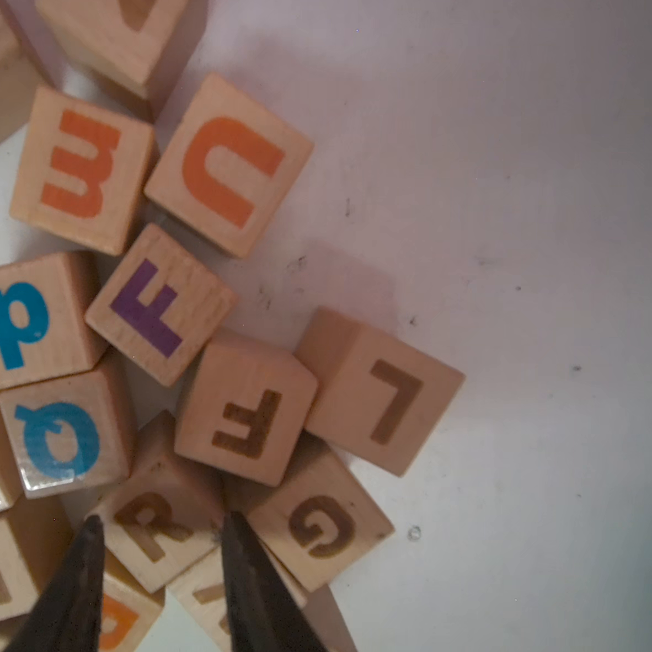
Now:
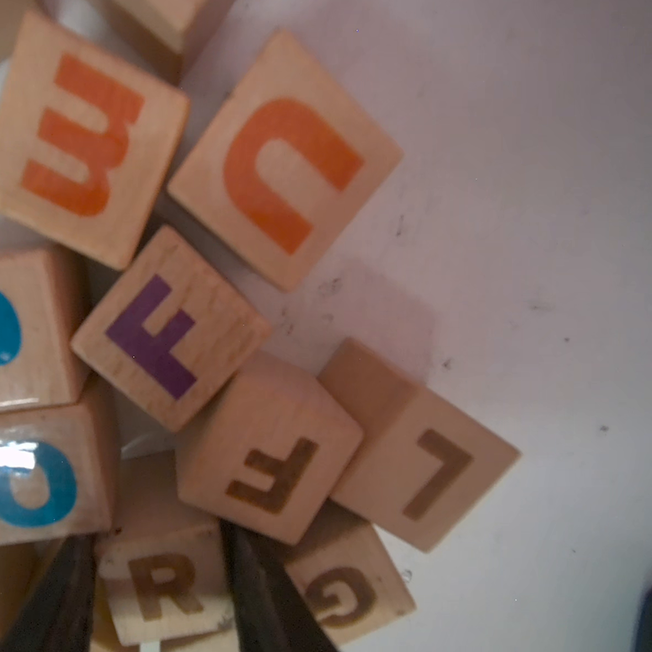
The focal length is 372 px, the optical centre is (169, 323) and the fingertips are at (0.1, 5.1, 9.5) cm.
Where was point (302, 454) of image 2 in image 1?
[269, 404]
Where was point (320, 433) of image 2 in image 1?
[281, 384]
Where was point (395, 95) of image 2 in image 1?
[323, 106]
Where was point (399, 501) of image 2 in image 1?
[365, 428]
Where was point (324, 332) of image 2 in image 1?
[298, 304]
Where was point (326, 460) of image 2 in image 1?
[290, 407]
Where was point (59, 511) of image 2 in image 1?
[87, 461]
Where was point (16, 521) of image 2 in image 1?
[53, 472]
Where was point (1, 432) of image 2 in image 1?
[38, 397]
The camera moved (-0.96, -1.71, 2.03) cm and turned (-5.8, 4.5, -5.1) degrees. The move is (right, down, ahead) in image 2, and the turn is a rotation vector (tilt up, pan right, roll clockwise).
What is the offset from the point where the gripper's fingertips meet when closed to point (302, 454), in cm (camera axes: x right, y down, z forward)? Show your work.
In image 1: (269, 404)
Lens distortion: small
With the camera's turn undone = (269, 404) rotated by (5.8, -4.5, 5.1) degrees = (231, 371)
Disparity in y = 371 − 454 = -83 px
Pixels from centre = 371 − 323 = 48 px
Depth = (focal length × move down − pixels from centre × move ahead) / disparity = (372 × (-1.71) − 48 × 2.03) / (-83) = (-636.12 − 97.44) / (-83) = -733.56 / (-83) = 8.8 cm
Right of the camera ≈ 3.2 cm
Down from the camera ≈ 2.9 cm
Offset = (right, down, depth) − fingertips = (3.2, 2.9, 8.8) − (0.1, 5.1, 9.5) = (3.1, -2.2, -0.7) cm
Between the fingers? no
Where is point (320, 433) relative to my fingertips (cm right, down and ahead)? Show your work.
In image 1: (281, 384)
Lens distortion: small
With the camera's turn undone = (281, 384) rotated by (5.8, -4.5, 5.1) degrees = (245, 353)
Disparity in y = 353 − 433 = -80 px
Pixels from centre = 353 − 323 = 30 px
Depth = (focal length × move down − pixels from centre × move ahead) / disparity = (372 × (-1.71) − 30 × 2.03) / (-80) = (-636.12 − 60.9) / (-80) = -697.02 / (-80) = 8.7 cm
Right of the camera ≈ 3.5 cm
Down from the camera ≈ 2.4 cm
Offset = (right, down, depth) − fingertips = (3.5, 2.4, 8.7) − (0.1, 5.1, 9.5) = (3.4, -2.7, -0.8) cm
Between the fingers? no
